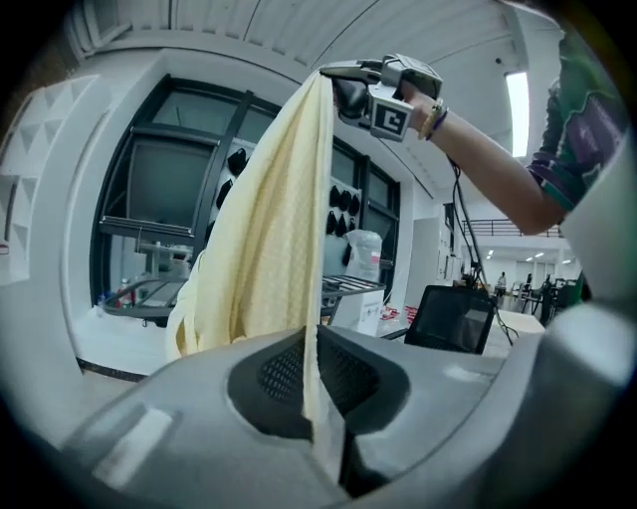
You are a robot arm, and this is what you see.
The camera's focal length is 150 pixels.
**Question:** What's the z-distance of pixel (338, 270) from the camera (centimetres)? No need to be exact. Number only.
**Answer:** 181

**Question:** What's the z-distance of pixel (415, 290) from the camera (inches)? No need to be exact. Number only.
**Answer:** 79

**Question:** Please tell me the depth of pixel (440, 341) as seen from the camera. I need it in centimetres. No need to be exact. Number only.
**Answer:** 70

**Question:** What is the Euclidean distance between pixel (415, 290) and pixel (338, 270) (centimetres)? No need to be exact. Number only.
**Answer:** 133

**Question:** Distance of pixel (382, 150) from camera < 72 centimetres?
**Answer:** nope

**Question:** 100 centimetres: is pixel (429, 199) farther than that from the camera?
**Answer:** yep

